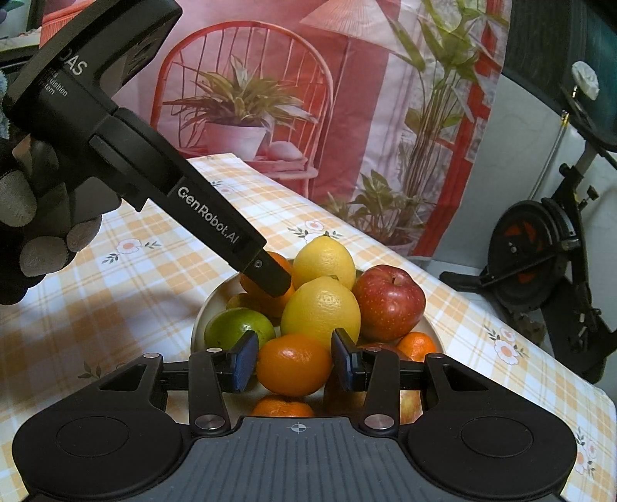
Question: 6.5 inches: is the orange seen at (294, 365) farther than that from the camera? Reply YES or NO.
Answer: NO.

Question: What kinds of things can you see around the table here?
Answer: Fruit, a bowl, robot grippers, a checked tablecloth, a printed backdrop and an exercise bike

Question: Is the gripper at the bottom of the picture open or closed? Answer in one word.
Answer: Open

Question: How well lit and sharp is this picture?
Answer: The scene is evenly and brightly lit, and the fruit looks reasonably sharp.

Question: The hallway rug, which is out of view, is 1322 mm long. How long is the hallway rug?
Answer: 1322 mm

